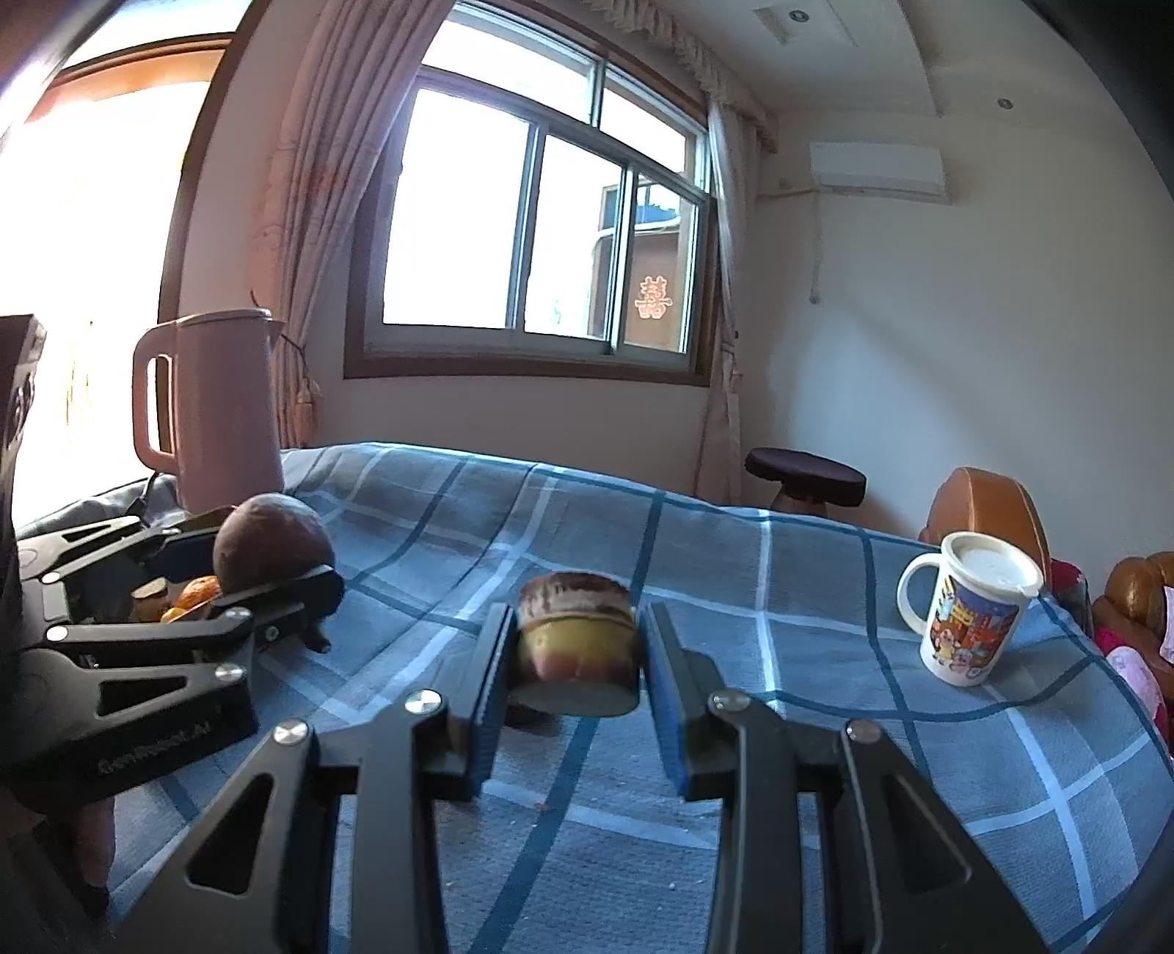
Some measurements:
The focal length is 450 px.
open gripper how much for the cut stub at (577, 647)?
It's about 2.9 centimetres across.
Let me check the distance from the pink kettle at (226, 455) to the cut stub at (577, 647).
That's roughly 45.8 centimetres.
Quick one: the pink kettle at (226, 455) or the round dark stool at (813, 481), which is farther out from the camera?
The round dark stool is the more distant one.
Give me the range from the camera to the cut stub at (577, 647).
10.1 centimetres.
